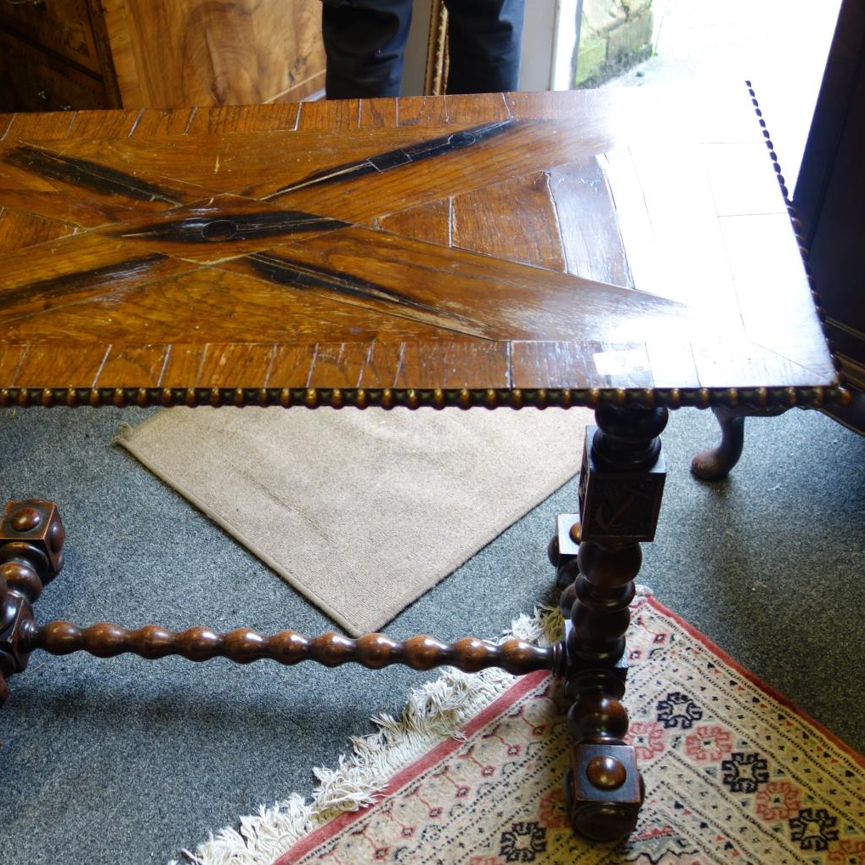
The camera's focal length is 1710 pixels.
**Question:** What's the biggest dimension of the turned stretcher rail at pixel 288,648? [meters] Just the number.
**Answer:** 0.55

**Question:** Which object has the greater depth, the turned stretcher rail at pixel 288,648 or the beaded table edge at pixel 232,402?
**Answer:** turned stretcher rail

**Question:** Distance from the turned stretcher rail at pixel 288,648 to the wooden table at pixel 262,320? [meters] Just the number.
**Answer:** 0.45

